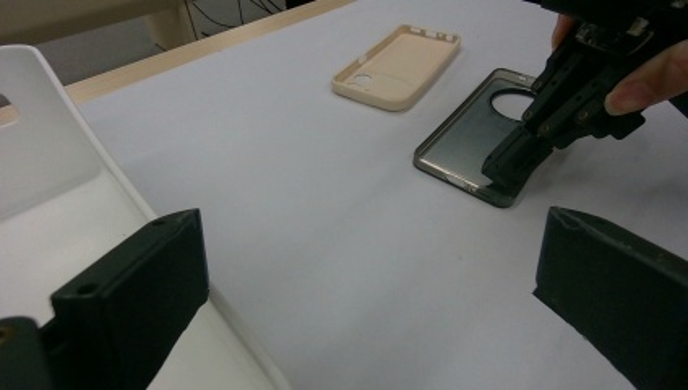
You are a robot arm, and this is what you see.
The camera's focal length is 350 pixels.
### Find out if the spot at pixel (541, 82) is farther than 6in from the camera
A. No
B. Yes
B

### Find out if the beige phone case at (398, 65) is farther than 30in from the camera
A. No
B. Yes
A

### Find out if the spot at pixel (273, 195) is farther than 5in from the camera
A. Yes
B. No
A

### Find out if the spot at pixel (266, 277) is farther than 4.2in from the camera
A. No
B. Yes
B

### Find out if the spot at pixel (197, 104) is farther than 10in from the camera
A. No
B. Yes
B

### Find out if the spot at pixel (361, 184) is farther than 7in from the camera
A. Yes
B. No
A

